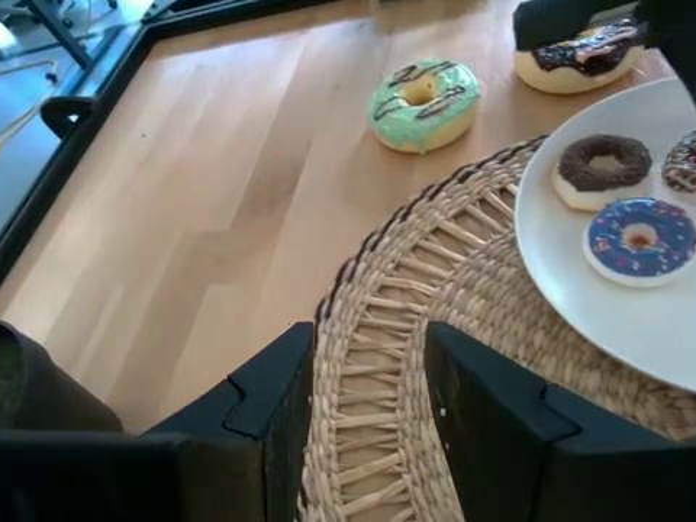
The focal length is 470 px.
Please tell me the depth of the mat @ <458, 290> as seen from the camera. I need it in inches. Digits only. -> 11.2
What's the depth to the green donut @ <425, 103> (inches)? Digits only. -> 14.4
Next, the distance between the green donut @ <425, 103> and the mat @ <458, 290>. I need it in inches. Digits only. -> 6.3
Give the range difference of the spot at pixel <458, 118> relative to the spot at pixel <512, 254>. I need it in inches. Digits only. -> 2.2
